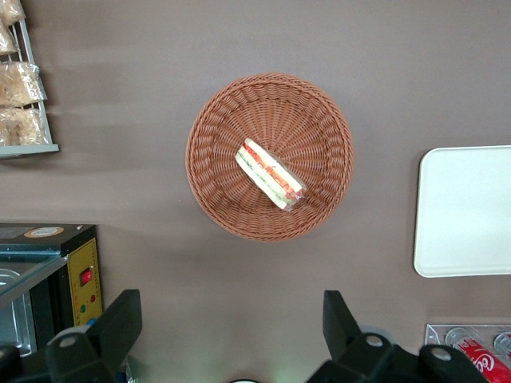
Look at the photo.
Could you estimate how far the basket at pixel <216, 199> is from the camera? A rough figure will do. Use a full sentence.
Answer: The distance from the camera to the basket at pixel <216, 199> is 58 cm.
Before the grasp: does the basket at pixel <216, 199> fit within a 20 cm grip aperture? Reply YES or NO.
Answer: NO
